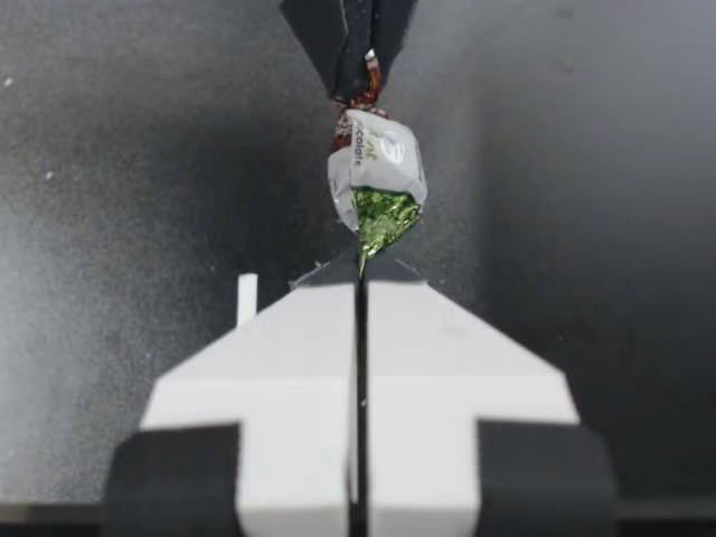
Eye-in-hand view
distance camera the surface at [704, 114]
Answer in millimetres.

427 millimetres

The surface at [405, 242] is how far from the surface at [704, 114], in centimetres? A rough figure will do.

21 centimetres

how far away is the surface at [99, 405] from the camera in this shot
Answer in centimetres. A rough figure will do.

33 centimetres

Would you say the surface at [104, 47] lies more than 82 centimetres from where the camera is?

Nope

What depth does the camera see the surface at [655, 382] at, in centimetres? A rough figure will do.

37 centimetres

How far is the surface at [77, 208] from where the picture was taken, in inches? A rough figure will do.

14 inches

